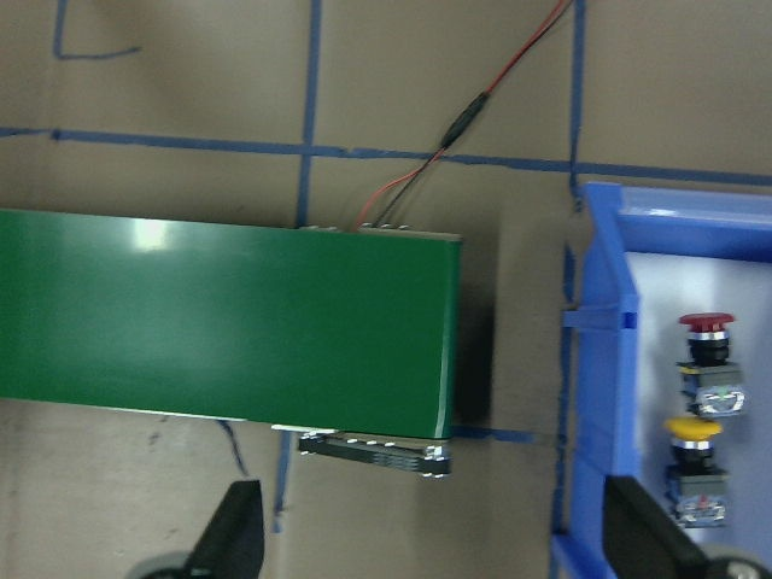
**Question:** How far back from the lens is the yellow button at [692, 428]?
a) 90.7 centimeters
b) 194.6 centimeters
c) 42.3 centimeters
**Answer:** c

**Question:** How far to the side of the end effector does the yellow button at [692, 428] lie?
a) 21.7 centimeters left
b) 21.7 centimeters right
**Answer:** b

